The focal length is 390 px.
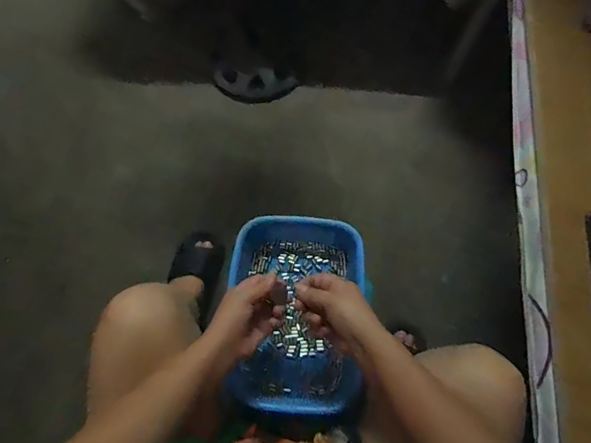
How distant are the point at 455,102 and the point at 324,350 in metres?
0.69

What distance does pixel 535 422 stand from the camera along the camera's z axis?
508 mm

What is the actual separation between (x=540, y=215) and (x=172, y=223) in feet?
2.46

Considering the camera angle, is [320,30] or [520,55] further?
[320,30]

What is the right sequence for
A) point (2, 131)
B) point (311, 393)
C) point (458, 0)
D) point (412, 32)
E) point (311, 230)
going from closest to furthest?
1. point (311, 393)
2. point (311, 230)
3. point (458, 0)
4. point (412, 32)
5. point (2, 131)

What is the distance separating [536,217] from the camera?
58.1cm

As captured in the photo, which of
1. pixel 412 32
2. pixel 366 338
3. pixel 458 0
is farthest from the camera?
pixel 412 32

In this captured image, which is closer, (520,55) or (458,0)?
(520,55)

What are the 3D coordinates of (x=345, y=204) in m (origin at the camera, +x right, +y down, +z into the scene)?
(0.132, -0.044, 1.038)

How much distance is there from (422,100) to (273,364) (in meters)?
0.77

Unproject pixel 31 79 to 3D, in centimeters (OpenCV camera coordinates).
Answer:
(-80.6, -43.3, 119.1)

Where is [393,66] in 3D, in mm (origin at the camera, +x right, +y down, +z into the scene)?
(262, -416, 1045)

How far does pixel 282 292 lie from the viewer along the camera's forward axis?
50.9cm

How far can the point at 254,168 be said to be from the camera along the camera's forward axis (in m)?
1.00

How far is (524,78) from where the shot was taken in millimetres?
670

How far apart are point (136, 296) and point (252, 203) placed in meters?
0.55

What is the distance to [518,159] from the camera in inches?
25.10

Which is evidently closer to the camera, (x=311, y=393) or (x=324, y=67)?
(x=311, y=393)

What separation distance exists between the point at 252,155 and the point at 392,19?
50.5 cm

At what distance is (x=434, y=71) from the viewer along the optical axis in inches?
38.93

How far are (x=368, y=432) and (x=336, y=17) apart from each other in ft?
3.26

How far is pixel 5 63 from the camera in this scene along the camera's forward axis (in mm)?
1187

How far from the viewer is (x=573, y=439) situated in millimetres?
493
